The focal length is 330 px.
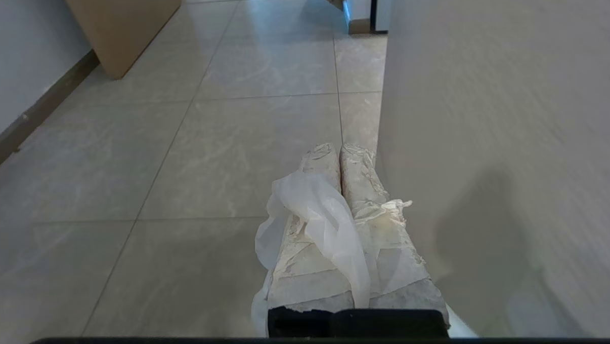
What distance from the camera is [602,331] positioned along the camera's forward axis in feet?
0.421

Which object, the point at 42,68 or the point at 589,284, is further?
the point at 42,68

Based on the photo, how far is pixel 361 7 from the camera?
1684 millimetres

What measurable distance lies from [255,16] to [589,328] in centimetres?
217.7

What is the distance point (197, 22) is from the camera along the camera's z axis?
202.3cm

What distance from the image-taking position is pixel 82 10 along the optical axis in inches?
52.79

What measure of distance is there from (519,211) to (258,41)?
1.770 m

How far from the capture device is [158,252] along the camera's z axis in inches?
34.25

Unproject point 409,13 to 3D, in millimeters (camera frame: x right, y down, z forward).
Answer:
(133, -202, 416)

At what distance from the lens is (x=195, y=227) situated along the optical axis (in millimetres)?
917

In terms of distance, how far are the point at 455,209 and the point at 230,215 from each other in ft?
2.458

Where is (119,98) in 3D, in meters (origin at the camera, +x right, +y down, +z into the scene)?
(-0.818, -0.325, 1.448)

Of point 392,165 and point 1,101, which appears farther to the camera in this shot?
point 1,101

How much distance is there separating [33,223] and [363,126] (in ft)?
3.557

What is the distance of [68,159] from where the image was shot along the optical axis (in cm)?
116.6

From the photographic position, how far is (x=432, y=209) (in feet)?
1.124

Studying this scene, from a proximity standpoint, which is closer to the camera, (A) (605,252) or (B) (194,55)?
(A) (605,252)

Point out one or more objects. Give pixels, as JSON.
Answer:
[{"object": "thin white trash bag", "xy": [313, 207]}]
